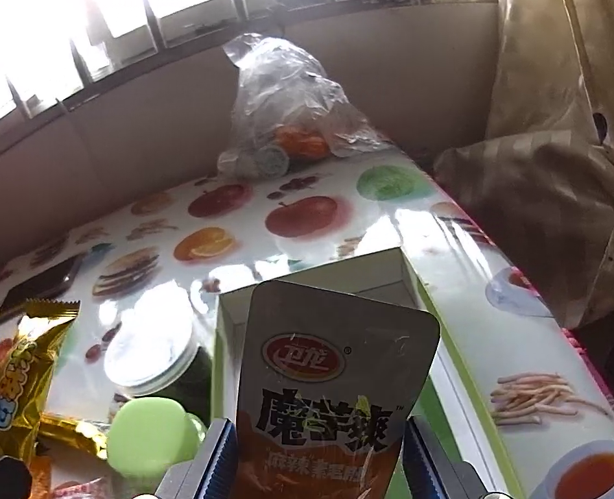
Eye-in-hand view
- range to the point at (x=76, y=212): 64.9 cm.
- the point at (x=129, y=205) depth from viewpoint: 63.3 cm.
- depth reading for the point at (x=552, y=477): 16.0 cm.
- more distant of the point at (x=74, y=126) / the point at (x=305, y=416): The point at (x=74, y=126).
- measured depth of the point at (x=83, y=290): 44.7 cm.
